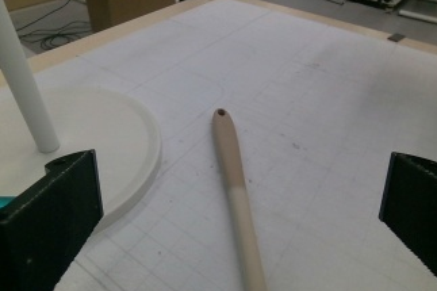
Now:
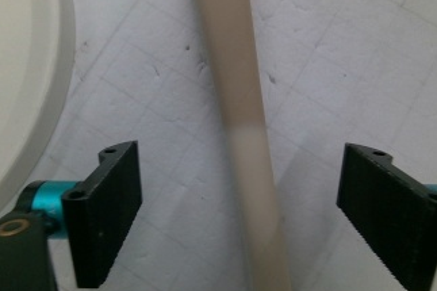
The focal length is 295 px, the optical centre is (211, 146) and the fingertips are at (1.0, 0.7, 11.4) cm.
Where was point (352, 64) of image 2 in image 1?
[286, 177]
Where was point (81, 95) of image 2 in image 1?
[161, 180]
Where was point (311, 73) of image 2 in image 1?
[268, 179]
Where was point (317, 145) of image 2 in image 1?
[272, 207]
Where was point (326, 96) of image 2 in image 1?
[275, 188]
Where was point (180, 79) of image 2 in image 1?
[207, 177]
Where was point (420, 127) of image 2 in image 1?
[320, 203]
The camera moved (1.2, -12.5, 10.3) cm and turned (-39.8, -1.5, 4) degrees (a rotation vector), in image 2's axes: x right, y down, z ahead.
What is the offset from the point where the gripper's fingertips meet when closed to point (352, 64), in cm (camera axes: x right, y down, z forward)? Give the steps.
Same point in image 1: (286, 177)
Lens distortion: small
Corrected for the turn = (286, 177) rotated by (39.8, 1.5, -4) degrees = (305, -60)
Disparity in y = -60 − 64 = -124 px
Pixels from centre = -60 − 146 = -206 px
Depth = (focal length × move down − pixels from centre × move ahead) ÷ disparity = (295 × (-12.5) − (-206) × 10.3) ÷ (-124) = (-3687.5 − (-2121.8)) ÷ (-124) = -1565.7 ÷ (-124) = 12.6 cm
Right of the camera = (x − centre x) × depth ÷ focal length = (352 − 211) × 12.6 ÷ 295 = 6.0 cm
Down from the camera = (y − centre y) × depth ÷ focal length = (64 − 146) × 12.6 ÷ 295 = -3.5 cm
From the fingertips = (right, down, depth) − fingertips = (6.0, -3.5, 12.6) − (1.0, 0.7, 11.4) = (5.0, -4.2, 1.2) cm
Would closing now pinch that exact spot? no
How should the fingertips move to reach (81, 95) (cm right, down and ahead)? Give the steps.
Same point in image 1: (161, 180)
Lens distortion: small
Corrected for the turn = (161, 180) rotated by (39.8, 1.5, -4) degrees = (156, -42)
Disparity in y = -42 − 95 = -137 px
Pixels from centre = -42 − 146 = -188 px
Depth = (focal length × move down − pixels from centre × move ahead) ÷ disparity = (295 × (-12.5) − (-188) × 10.3) ÷ (-137) = (-3687.5 − (-1936.4)) ÷ (-137) = -1751.1 ÷ (-137) = 12.8 cm
Right of the camera = (x − centre x) × depth ÷ focal length = (81 − 211) × 12.8 ÷ 295 = -5.6 cm
Down from the camera = (y − centre y) × depth ÷ focal length = (95 − 146) × 12.8 ÷ 295 = -2.2 cm
From the fingertips = (right, down, depth) − fingertips = (-5.6, -2.2, 12.8) − (1.0, 0.7, 11.4) = (-6.6, -2.9, 1.4) cm
Would closing now pinch that exact spot? no
